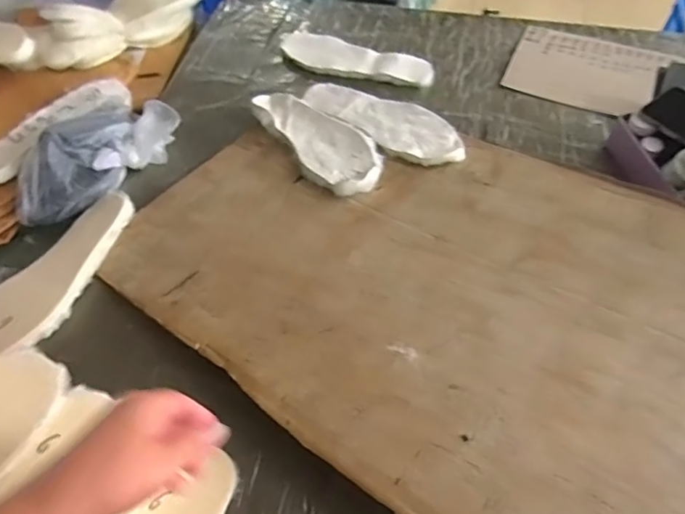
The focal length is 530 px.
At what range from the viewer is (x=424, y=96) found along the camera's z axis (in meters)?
0.90

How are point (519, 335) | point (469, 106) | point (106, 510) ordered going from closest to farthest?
point (106, 510) < point (519, 335) < point (469, 106)

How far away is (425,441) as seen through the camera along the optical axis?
0.50m

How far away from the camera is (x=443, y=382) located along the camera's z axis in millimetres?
532

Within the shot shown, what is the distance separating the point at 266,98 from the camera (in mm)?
850

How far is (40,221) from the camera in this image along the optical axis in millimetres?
708

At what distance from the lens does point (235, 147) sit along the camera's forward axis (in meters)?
0.81

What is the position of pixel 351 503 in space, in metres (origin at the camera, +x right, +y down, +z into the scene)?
(0.009, 0.245, 0.529)

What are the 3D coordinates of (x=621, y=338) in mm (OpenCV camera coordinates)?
(275, 81, 535)

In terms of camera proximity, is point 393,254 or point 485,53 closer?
point 393,254

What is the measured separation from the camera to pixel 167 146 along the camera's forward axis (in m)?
0.80

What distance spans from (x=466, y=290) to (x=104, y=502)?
412 millimetres

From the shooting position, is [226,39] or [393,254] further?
[226,39]

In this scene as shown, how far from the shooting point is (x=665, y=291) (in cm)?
57.1

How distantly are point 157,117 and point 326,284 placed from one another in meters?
0.38

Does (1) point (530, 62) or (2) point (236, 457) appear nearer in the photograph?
(2) point (236, 457)

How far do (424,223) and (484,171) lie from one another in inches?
4.77

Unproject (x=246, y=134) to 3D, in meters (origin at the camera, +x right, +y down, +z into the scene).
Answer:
(-0.150, -0.190, 0.821)

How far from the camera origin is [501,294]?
0.59 meters

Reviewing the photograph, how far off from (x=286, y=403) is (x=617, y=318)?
1.141 feet

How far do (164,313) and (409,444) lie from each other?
31.7cm

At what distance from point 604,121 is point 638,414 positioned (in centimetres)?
54.1

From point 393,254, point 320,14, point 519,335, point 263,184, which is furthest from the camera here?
point 320,14
